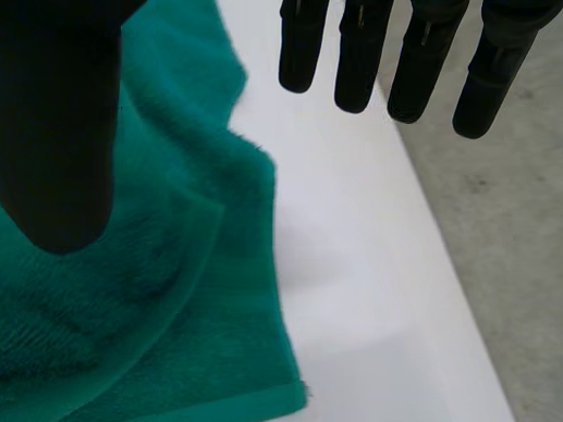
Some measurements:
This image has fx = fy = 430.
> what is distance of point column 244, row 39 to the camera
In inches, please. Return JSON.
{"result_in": 15.6}
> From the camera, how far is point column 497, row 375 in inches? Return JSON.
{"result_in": 21.2}
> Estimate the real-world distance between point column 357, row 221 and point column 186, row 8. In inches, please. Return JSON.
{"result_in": 9.4}
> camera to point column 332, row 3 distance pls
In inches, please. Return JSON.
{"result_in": 25.2}
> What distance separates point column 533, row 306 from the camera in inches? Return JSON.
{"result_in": 20.3}
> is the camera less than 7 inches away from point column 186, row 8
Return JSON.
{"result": false}
